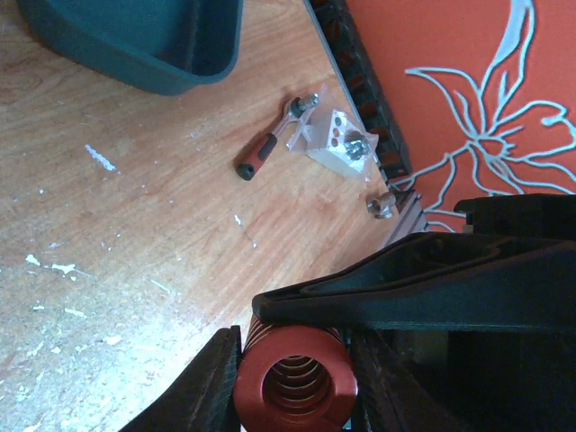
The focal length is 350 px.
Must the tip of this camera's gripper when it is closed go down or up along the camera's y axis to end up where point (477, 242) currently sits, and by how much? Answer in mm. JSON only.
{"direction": "up", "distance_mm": 27}

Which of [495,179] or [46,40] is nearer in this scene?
[46,40]

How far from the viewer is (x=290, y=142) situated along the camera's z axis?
1.427 ft

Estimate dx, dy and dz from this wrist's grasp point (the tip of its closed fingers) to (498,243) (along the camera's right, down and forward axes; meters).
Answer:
(0.056, -0.027, 0.001)

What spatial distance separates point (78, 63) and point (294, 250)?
0.279 metres

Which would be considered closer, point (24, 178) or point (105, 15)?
point (24, 178)

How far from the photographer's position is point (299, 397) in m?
0.090

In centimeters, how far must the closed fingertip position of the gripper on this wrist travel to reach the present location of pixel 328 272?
37.2

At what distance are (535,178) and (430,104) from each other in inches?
7.91

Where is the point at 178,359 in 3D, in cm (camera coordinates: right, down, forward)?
(-10.1, 12.2, 30.5)

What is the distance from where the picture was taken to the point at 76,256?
0.260m

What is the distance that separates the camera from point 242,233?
37.2 centimetres

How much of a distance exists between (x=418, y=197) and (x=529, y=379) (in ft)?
2.015

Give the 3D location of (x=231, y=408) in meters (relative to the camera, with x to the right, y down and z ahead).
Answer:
(-0.015, 0.044, 0.082)

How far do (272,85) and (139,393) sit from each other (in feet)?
1.168

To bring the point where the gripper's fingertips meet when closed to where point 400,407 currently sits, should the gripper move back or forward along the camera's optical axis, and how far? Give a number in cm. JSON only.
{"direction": "back", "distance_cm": 4.1}

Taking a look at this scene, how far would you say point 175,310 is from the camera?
1.013ft

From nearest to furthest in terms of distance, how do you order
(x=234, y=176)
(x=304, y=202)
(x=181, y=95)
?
(x=181, y=95) < (x=234, y=176) < (x=304, y=202)

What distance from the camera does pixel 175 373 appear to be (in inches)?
11.87

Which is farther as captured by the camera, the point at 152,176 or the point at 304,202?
the point at 304,202

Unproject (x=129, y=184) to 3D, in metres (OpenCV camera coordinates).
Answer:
(-0.139, -0.031, 0.295)

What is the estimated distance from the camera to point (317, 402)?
0.283 feet

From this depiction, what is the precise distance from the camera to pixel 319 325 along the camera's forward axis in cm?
8.4

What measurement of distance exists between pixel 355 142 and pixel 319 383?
0.400m

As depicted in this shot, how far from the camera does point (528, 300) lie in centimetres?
8.0

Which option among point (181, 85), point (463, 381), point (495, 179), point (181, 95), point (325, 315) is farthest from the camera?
point (495, 179)

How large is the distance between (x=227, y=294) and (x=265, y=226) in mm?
88
